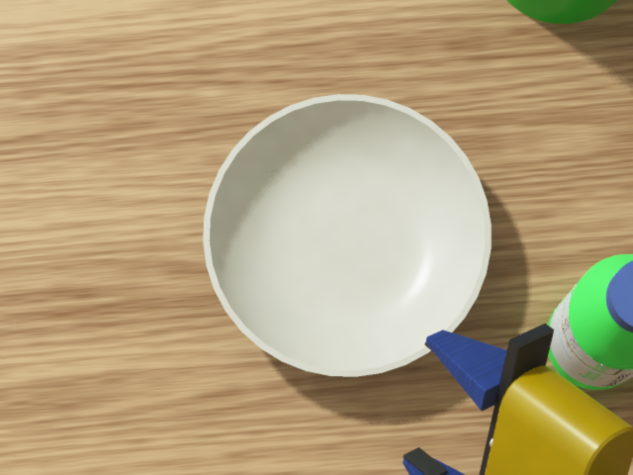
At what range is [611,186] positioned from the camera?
0.852 meters

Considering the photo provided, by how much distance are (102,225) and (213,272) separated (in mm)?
72

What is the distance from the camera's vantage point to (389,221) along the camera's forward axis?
84.5 cm

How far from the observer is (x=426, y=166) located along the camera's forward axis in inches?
33.09

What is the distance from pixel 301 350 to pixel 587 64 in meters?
0.207

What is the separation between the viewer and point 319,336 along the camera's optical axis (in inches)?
32.60

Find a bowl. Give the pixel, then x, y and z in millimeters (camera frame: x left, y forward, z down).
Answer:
(346,235), at (-15, 844, -1)

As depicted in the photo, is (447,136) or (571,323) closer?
(571,323)

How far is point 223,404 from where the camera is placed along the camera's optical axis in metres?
0.832

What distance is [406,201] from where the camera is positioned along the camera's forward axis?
2.779 feet

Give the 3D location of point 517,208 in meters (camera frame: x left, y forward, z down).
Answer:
(-0.100, 0.850, -0.014)

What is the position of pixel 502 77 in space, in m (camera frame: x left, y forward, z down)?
(-0.094, 0.863, -0.081)

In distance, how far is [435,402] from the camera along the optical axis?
831 millimetres

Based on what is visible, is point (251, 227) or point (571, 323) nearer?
point (571, 323)

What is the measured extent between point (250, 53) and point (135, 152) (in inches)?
3.04

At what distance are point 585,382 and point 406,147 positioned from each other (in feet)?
0.469

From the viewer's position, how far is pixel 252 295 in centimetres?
82.9

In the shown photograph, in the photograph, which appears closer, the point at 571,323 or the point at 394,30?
the point at 571,323
